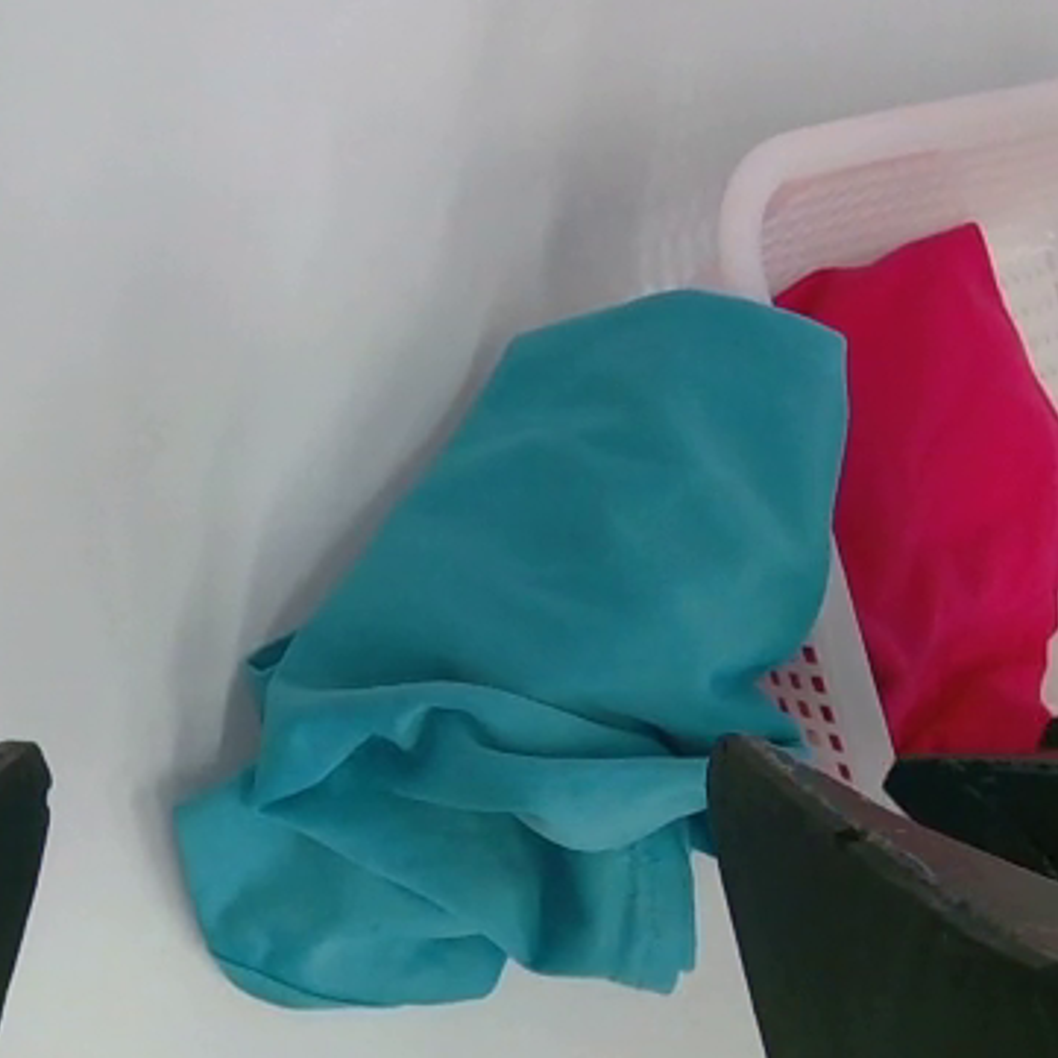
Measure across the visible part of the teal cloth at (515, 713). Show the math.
True size ≈ 23.8 cm
Edges: (380, 1004), (710, 298)
Size in pixels = √((710 - 380)² + (1004 - 298)²) = 779 px
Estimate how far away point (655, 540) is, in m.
0.31
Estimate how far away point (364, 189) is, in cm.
39.5
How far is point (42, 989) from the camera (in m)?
0.34
